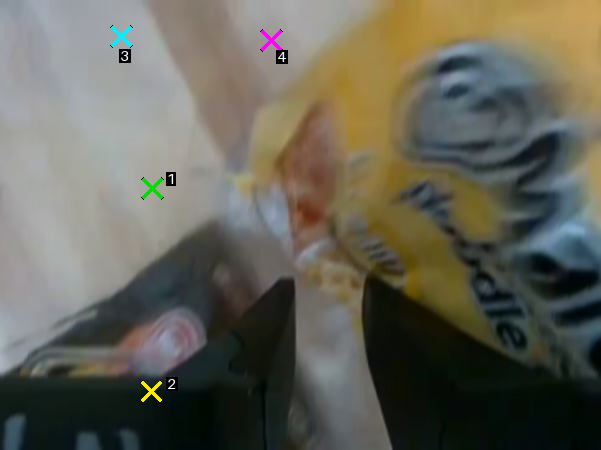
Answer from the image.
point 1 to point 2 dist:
14 cm
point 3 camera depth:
15 cm
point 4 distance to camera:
15 cm
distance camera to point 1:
16 cm
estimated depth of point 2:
3 cm
